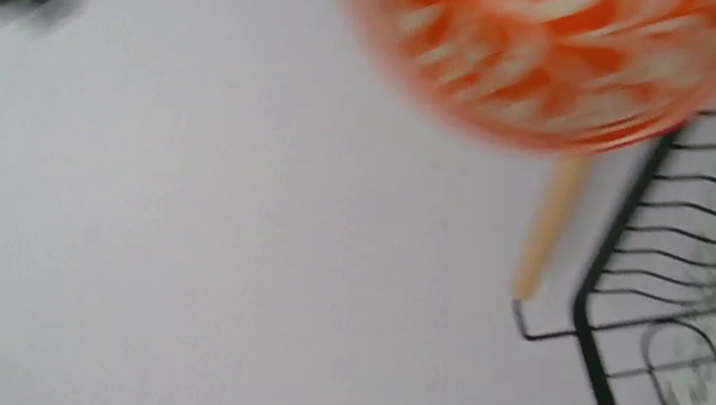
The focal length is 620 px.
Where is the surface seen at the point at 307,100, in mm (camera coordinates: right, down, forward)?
(-38, -77, 476)

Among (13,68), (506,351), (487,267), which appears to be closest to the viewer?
(13,68)

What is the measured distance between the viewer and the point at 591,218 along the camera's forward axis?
0.537m

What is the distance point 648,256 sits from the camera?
22.20 inches

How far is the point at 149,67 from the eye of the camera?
0.457 m

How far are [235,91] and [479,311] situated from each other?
0.969 ft

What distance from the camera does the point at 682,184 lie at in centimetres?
53.6

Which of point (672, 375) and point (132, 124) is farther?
point (672, 375)

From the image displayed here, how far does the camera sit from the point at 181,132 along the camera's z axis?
479mm

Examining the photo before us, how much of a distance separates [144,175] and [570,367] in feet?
1.459

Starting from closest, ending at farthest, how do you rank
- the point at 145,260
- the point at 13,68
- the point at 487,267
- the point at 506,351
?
the point at 13,68 < the point at 145,260 < the point at 487,267 < the point at 506,351

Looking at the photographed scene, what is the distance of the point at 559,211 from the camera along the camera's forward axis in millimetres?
373

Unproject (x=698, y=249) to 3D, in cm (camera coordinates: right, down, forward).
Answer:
(31.3, 4.3, 55.5)

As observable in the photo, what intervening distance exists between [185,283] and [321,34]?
23.9 centimetres

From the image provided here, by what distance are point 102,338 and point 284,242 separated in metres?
0.189

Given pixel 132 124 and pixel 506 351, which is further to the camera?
pixel 506 351

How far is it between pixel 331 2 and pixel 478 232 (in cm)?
22.7

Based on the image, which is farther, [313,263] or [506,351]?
[506,351]

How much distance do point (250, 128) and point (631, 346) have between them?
1.409ft

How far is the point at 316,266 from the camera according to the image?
0.535 m

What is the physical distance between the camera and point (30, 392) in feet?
1.847

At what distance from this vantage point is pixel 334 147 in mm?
493

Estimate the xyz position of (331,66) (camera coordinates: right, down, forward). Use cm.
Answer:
(-1.9, -10.1, 46.7)
